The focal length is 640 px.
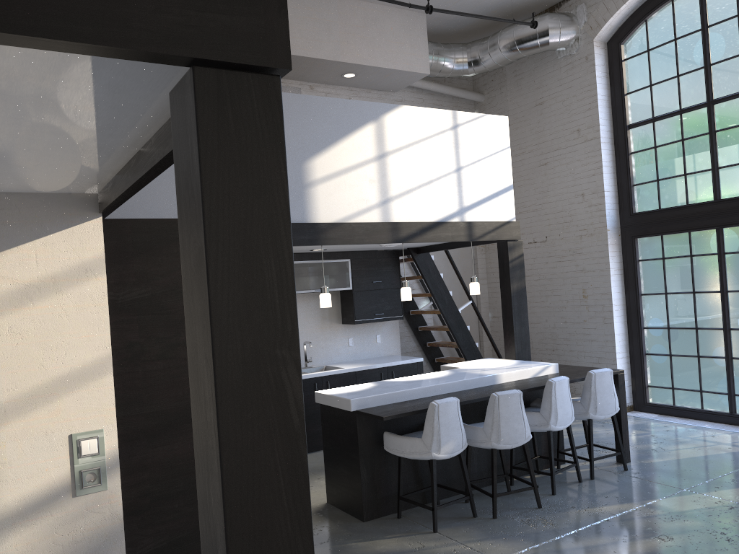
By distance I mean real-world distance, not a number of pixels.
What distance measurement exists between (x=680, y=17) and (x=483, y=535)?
20.8ft

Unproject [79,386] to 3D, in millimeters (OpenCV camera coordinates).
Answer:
(-1197, 411, 2645)

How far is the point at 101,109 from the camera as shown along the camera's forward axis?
1.56 m

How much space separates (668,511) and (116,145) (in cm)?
458

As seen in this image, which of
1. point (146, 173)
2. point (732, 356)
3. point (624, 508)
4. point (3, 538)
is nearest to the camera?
point (146, 173)

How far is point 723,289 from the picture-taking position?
282 inches

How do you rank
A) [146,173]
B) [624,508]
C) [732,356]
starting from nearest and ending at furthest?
[146,173] → [624,508] → [732,356]

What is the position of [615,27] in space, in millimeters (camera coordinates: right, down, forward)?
(3088, -3257, 8017)

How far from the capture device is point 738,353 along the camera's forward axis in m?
7.08

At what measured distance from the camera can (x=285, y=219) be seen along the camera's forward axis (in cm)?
114

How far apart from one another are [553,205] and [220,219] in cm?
827

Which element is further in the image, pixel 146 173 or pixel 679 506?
pixel 679 506

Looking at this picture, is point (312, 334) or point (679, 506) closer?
point (679, 506)

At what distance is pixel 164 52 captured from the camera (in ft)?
3.37

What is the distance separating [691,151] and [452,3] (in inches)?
138

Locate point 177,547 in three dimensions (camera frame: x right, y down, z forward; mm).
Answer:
(-868, 1179, 2897)

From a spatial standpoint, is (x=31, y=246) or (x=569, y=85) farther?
(x=569, y=85)

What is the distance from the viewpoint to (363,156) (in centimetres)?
575

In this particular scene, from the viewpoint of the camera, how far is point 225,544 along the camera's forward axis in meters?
1.07

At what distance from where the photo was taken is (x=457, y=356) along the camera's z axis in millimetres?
9772

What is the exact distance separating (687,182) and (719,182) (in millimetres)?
388

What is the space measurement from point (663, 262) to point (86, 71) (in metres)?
7.69

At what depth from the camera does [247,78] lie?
1115mm
